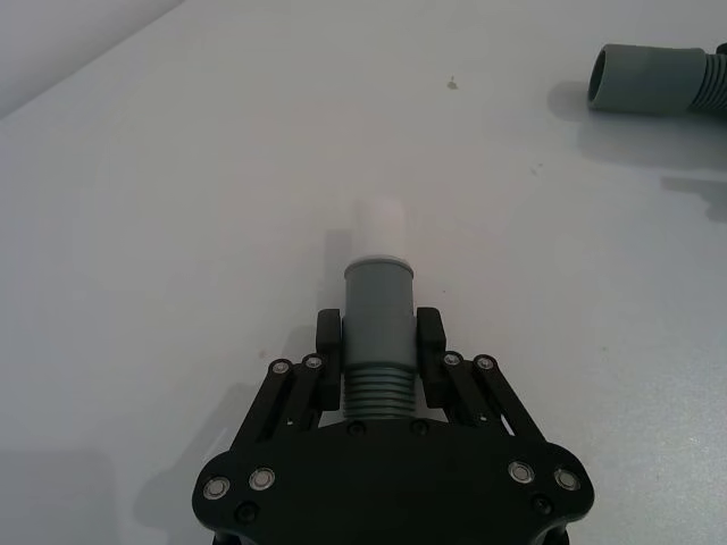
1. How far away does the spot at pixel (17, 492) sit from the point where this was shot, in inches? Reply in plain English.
Close to 5.3 inches.
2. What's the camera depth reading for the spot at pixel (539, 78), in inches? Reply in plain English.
Roughly 9.1 inches.
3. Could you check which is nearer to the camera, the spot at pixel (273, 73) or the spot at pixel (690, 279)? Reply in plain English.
The spot at pixel (690, 279) is nearer.
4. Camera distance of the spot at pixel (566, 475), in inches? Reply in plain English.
Looks like 3.9 inches.
